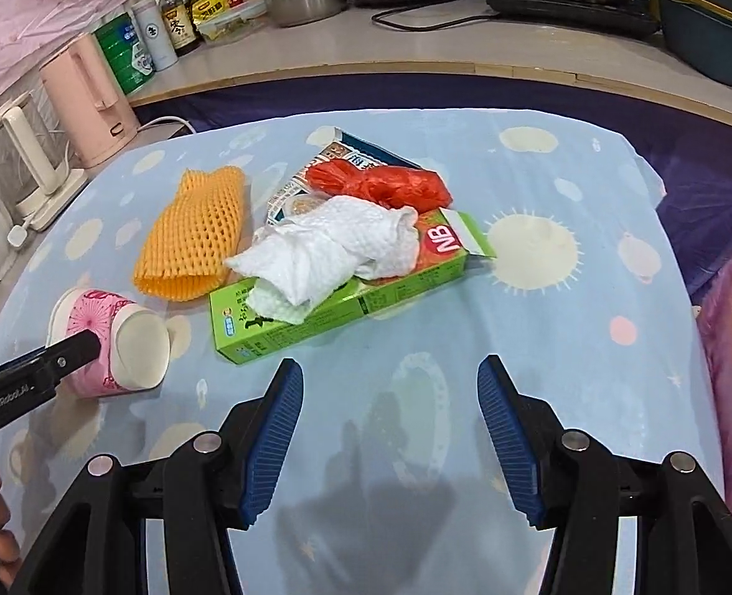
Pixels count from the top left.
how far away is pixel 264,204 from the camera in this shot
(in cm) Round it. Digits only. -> 31
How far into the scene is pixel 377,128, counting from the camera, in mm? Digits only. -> 347
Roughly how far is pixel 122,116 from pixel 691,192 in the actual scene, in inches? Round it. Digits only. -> 40
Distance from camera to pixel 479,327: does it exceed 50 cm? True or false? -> false
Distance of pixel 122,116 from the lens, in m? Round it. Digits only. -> 0.57
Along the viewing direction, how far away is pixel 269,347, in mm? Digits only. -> 217
